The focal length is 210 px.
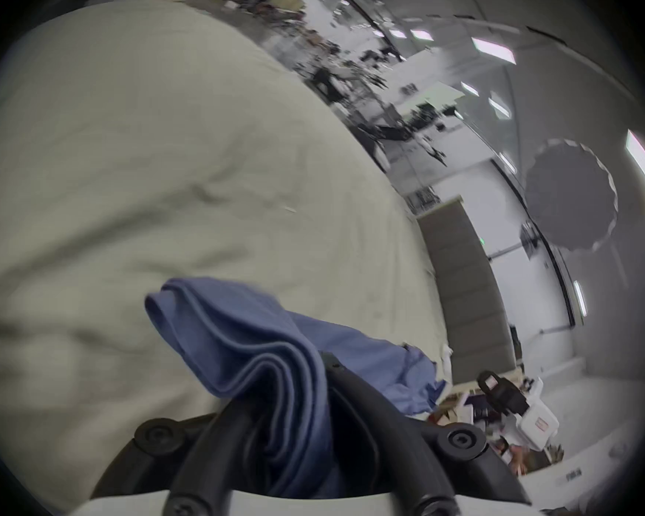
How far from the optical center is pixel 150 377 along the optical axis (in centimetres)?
9.5

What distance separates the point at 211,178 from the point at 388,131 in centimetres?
274.0

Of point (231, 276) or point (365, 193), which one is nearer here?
point (231, 276)

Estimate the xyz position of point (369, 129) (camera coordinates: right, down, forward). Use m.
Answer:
(0.612, -1.629, 2.315)

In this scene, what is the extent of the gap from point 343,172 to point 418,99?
4.284 meters

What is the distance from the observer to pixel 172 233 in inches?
5.71

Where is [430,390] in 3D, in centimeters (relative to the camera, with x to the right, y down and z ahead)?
(24.8, 29.8, 37.6)

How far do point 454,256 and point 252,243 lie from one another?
1238mm

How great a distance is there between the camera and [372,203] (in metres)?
0.633

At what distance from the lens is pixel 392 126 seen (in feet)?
7.390

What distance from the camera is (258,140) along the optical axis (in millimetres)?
285

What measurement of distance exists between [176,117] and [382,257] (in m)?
0.499

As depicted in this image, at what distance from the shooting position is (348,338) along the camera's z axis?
23.7cm

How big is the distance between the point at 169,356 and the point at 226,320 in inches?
3.28

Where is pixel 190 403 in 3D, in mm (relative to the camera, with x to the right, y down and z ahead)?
(-96, 107, 108)

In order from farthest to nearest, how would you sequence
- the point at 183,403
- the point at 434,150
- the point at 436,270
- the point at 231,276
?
the point at 434,150 > the point at 436,270 > the point at 231,276 > the point at 183,403

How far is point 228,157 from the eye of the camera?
0.733ft

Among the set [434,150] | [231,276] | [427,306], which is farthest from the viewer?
[434,150]

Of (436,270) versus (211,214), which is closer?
(211,214)

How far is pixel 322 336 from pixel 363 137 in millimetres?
2598

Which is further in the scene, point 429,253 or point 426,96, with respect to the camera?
point 426,96

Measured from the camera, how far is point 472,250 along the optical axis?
1037mm

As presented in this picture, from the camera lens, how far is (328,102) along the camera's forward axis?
2.999 meters
